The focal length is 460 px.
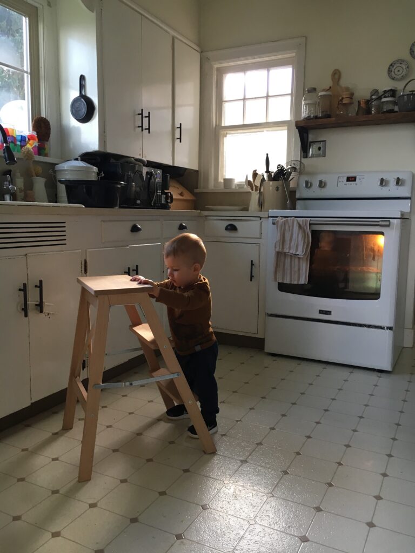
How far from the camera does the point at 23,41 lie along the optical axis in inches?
104

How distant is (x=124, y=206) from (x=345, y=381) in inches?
63.0

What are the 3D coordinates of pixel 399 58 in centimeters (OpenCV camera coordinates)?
(128, -145, 304)

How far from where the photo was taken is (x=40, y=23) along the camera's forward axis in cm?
269

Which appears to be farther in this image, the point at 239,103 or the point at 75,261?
the point at 239,103

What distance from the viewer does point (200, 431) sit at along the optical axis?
1703mm

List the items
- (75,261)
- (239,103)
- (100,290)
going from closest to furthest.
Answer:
(100,290), (75,261), (239,103)

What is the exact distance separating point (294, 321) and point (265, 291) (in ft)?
0.93

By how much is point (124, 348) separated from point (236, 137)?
2.06m

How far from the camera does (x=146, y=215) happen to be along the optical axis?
2592 mm

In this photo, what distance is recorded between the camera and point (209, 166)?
372 cm

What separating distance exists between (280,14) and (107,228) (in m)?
2.26

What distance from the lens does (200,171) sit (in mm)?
3760

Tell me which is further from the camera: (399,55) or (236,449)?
(399,55)

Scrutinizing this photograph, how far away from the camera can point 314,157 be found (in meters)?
3.31

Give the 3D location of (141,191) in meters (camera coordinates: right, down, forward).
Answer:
(-0.40, -0.52, 2.80)

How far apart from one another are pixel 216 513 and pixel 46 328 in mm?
1053

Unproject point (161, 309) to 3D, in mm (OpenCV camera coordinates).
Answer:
(-281, 201, 2807)

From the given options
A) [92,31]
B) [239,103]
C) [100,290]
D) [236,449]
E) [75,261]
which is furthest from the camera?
[239,103]

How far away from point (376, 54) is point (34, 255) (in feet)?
8.64

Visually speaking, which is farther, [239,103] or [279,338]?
[239,103]

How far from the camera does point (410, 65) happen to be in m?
3.01

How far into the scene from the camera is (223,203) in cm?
366
